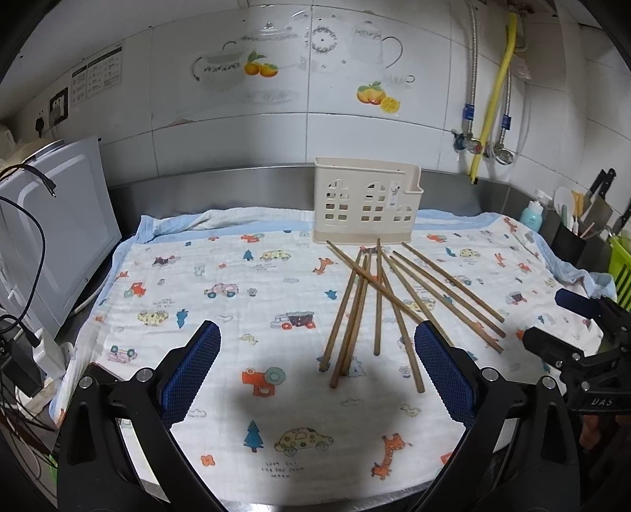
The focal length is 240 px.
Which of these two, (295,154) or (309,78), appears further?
(295,154)

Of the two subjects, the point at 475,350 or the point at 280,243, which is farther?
the point at 280,243

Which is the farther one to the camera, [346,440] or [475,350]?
[475,350]

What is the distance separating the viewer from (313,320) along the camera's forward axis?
29.2cm

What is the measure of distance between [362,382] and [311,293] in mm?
145

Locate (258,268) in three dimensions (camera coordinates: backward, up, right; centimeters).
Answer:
(-37.0, -2.2, -9.3)

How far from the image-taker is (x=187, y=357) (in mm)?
76

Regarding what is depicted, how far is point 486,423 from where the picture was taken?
0.041m

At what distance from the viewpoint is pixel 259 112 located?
0.409 m

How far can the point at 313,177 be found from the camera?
47.7cm

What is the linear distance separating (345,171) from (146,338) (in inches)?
14.58

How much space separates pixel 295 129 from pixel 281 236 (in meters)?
0.218

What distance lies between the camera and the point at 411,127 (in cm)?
46.8

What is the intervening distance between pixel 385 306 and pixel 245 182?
352mm

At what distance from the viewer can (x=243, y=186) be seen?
0.462 metres

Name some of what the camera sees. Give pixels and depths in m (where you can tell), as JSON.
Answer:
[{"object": "white microwave", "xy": [51, 236]}, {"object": "cream plastic utensil holder", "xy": [364, 201], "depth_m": 0.392}, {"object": "printed cloth", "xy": [236, 299], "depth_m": 0.314}]

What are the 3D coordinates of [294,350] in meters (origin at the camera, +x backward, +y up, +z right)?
(-0.255, -0.107, -0.026)

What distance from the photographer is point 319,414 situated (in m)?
0.194
